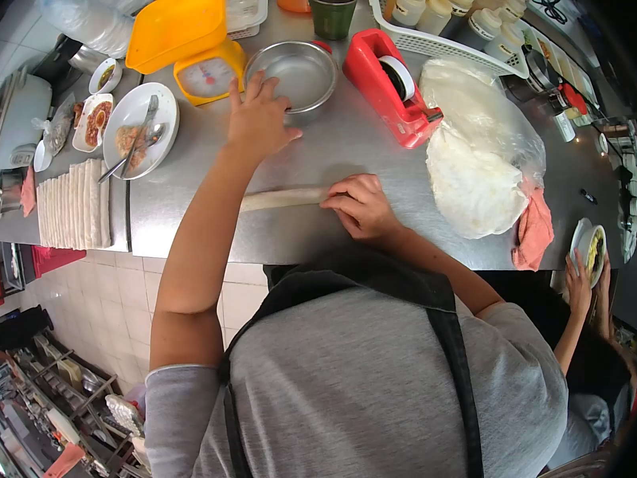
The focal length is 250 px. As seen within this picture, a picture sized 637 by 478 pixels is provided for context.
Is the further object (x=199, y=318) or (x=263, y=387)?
(x=199, y=318)

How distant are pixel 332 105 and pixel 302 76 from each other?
0.081 m

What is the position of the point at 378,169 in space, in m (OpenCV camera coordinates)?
(0.105, -0.120, 0.407)

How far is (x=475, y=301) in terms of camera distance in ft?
0.997

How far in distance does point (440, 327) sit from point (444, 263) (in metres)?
0.196

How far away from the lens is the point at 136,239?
415 millimetres

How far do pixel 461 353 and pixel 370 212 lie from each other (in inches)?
8.84

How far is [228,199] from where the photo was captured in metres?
0.259

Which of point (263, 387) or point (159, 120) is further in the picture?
point (159, 120)

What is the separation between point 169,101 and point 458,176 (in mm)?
569

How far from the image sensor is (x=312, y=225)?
701mm

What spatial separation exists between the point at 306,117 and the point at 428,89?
0.234 m

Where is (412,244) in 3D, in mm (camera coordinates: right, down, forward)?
(148, 8, 365)

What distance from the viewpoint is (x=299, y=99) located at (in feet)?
1.219

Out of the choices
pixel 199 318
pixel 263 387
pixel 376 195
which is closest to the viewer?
pixel 263 387

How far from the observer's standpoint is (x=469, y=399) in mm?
122

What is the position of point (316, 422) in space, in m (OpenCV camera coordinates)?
(0.002, 0.130, 0.139)

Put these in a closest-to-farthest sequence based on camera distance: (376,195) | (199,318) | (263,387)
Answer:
(263,387) → (199,318) → (376,195)

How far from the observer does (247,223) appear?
1.367 ft

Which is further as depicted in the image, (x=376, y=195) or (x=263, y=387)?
(x=376, y=195)

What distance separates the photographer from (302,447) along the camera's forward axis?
125mm

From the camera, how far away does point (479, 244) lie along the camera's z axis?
0.414 m

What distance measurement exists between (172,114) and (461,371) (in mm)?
571
